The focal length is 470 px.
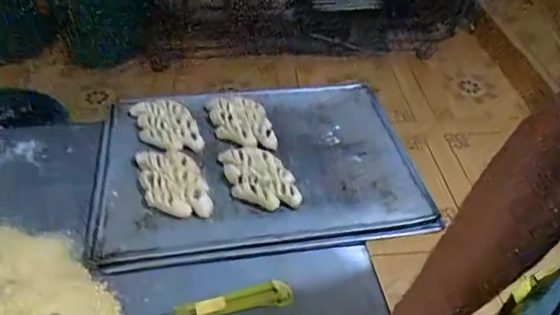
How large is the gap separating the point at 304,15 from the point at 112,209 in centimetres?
158.1

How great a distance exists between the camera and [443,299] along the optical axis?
0.425 metres

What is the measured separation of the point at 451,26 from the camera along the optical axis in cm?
224.6

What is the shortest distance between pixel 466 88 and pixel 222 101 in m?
1.771

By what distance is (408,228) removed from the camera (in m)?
0.619

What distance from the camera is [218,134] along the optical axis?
734 millimetres

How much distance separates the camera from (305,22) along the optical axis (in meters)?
2.030

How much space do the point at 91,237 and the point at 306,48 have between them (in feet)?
5.846

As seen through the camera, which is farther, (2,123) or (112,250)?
(2,123)

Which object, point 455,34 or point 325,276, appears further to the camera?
point 455,34

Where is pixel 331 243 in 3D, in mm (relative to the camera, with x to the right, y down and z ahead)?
(66, 110, 605)

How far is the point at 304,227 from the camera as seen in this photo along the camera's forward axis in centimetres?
60.6

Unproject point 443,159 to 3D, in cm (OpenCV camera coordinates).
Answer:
(66.2, 0.8, 190.9)

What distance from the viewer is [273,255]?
23.41 inches

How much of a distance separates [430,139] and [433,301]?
1618 millimetres

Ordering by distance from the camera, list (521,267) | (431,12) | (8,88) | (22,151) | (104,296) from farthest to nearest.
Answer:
(431,12) → (8,88) → (22,151) → (104,296) → (521,267)

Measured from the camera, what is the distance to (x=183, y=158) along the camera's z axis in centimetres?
66.3

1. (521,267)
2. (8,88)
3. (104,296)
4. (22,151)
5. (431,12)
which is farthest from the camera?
(431,12)

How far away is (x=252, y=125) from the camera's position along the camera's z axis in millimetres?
733

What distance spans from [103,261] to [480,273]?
41.9 centimetres

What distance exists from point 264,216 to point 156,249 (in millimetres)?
142

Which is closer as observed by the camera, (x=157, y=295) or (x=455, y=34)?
(x=157, y=295)

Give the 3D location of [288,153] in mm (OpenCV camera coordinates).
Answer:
(13, -6, 709)
